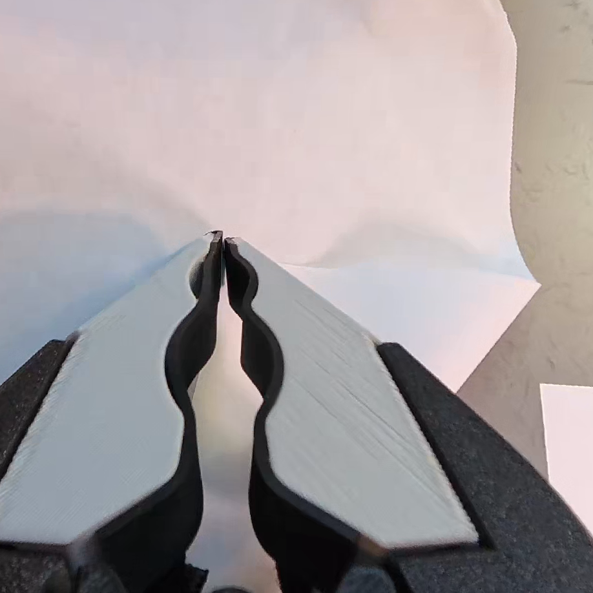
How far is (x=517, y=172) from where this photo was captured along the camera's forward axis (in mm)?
242

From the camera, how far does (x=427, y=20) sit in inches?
9.05

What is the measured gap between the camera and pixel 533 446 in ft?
0.704

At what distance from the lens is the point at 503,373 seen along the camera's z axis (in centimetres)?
21.3

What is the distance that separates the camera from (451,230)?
213 mm

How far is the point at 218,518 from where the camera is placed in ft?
0.462
